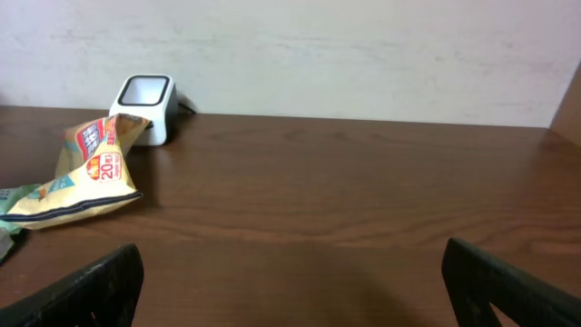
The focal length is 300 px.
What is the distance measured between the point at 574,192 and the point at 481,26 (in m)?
0.310

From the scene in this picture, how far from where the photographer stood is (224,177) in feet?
1.374

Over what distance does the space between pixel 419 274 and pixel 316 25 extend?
0.435 meters

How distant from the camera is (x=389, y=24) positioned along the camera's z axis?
1.714 ft

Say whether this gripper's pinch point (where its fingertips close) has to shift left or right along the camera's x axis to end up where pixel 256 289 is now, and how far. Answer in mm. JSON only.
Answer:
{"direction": "left", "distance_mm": 29}

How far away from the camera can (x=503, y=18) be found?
0.516m

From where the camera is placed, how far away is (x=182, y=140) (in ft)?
1.671

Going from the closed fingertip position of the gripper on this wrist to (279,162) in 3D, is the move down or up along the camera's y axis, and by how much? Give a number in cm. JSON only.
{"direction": "up", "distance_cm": 3.5}

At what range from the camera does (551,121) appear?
1.992 ft

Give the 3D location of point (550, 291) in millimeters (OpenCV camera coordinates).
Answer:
(55, 27, 62)

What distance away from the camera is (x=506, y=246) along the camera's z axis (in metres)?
0.322

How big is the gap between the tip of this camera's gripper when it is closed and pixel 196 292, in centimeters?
20.5

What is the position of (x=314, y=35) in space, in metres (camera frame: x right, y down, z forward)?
(0.049, -0.229, 0.534)

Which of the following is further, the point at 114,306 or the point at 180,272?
the point at 180,272

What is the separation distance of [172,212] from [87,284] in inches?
11.78

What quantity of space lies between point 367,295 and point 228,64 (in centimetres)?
46.6

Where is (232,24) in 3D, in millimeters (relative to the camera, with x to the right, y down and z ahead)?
(-99, -247, 527)

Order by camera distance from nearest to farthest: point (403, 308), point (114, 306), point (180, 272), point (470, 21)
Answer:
point (114, 306) < point (403, 308) < point (180, 272) < point (470, 21)

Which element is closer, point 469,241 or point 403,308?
point 403,308

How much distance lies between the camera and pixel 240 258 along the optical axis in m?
0.298

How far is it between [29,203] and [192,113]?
0.349 m

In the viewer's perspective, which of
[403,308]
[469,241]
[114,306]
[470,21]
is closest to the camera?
[114,306]

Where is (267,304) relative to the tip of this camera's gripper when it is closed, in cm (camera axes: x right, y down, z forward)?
(-1.8, 9.0, 16.1)

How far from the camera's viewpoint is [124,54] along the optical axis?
55.6 cm

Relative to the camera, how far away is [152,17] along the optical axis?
0.523 m

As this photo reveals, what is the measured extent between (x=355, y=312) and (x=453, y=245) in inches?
7.62

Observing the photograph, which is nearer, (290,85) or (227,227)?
(227,227)
